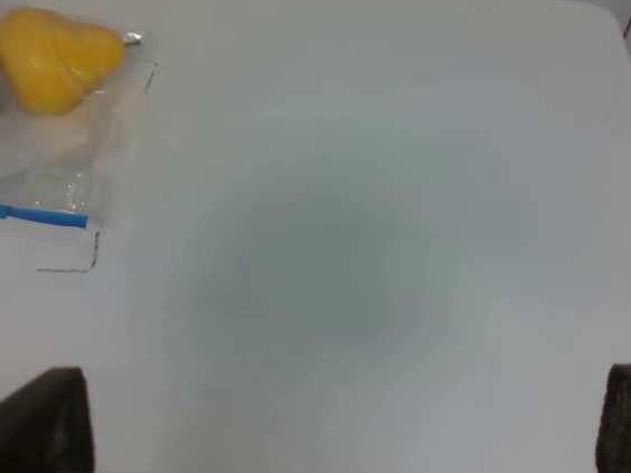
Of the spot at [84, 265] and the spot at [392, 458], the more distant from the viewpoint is the spot at [84, 265].
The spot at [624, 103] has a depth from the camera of 606 millimetres.
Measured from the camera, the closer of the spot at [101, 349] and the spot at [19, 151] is the spot at [101, 349].
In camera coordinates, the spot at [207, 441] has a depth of 390 millimetres.
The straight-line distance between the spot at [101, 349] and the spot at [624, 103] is 485 millimetres.
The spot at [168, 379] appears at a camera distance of 415 millimetres.
